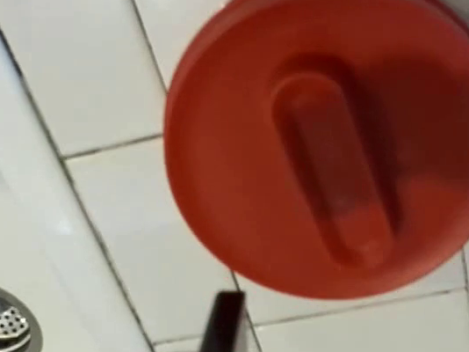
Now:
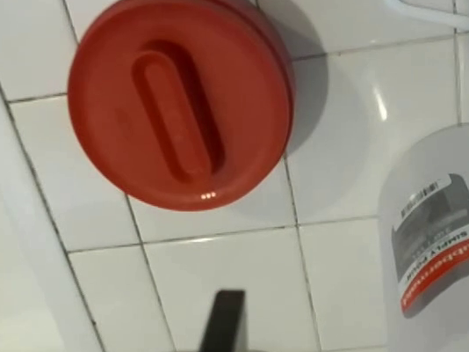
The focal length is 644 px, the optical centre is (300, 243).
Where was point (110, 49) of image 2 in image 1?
[231, 76]
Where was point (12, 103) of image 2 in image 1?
[69, 159]
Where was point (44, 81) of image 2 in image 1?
[111, 125]
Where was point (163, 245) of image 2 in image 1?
[280, 325]
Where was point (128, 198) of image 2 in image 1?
[231, 270]
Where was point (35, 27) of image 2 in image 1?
[95, 50]
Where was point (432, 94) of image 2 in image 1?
out of view
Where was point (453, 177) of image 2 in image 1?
out of view
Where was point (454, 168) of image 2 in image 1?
out of view
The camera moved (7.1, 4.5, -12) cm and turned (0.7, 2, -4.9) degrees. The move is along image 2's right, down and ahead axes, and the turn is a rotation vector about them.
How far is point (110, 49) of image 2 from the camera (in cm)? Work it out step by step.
In image 1: (231, 76)
Lens distortion: small
With the camera's turn undone = (231, 76) rotated by (-0.7, -2, 4.9) degrees = (223, 77)
Disparity in x = 223 - 110 = 113 px
Pixels from centre = 223 - 300 = -77 px
Depth = (focal length × move right - pixels from centre × move ahead) / disparity = (644 × 7.1 - (-77) × (-12)) / 113 = (4572.4 - 924) / 113 = 3648.4 / 113 = 32.3 cm
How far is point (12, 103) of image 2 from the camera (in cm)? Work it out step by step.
In image 1: (69, 159)
Lens distortion: small
With the camera's turn undone = (69, 159) rotated by (-0.7, -2, 4.9) degrees = (52, 145)
Disparity in y = 145 - 103 = 42 px
Pixels from centre = 145 - 243 = -98 px
Depth = (focal length × move down - pixels from centre × move ahead) / disparity = (644 × 4.5 - (-98) × (-12)) / 42 = (2898 - 1176) / 42 = 1722 / 42 = 41.0 cm
